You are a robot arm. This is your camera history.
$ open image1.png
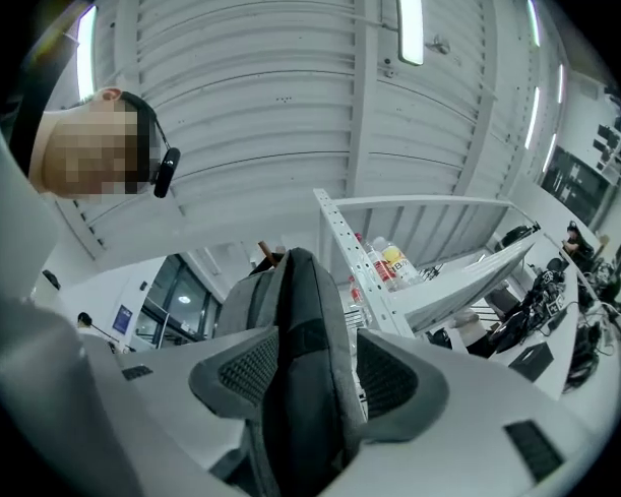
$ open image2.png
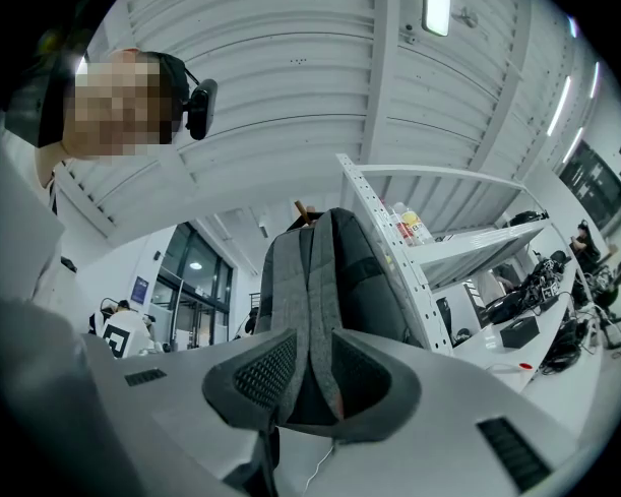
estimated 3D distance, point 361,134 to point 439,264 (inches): 57.9
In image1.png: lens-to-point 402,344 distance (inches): 2.7
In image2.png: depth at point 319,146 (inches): 52.3
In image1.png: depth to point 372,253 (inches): 14.1
